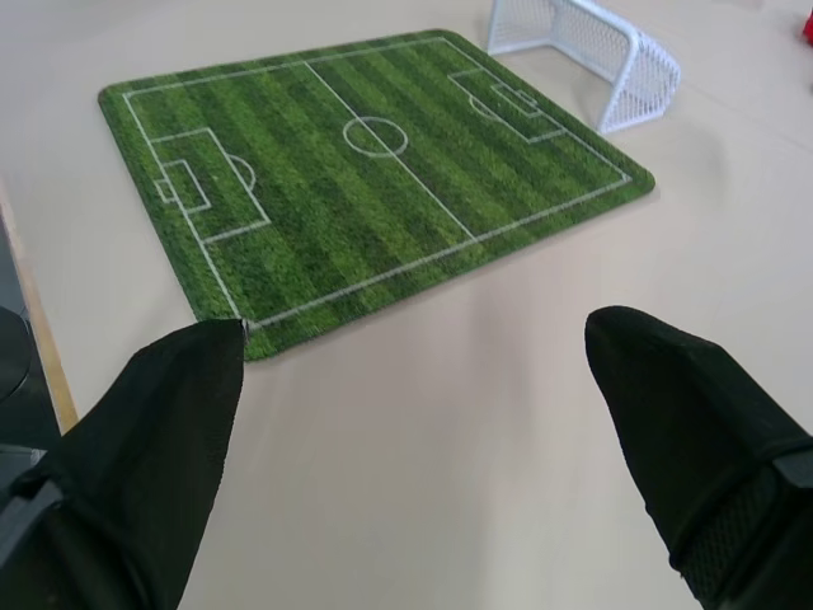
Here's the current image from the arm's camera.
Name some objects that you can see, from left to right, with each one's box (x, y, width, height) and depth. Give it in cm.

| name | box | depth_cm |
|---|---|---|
| green soccer field mat | [99, 30, 555, 330] | 23.0 |
| white toy soccer goal | [488, 0, 193, 133] | 28.0 |

